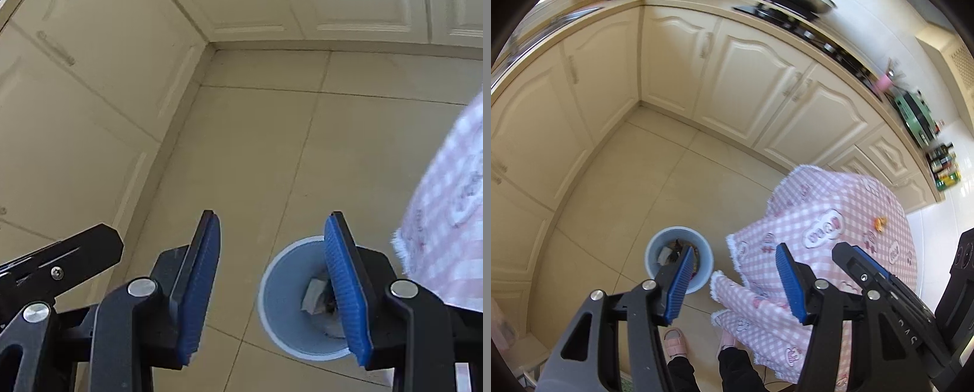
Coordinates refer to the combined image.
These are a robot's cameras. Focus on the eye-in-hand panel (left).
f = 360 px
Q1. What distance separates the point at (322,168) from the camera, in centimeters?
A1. 100.9 cm

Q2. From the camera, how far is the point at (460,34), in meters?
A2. 0.778 m

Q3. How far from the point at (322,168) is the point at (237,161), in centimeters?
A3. 28.5 cm

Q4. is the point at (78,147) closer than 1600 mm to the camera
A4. Yes

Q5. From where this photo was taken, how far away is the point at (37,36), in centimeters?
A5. 71.8 cm

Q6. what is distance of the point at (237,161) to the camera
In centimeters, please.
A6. 115.0 cm

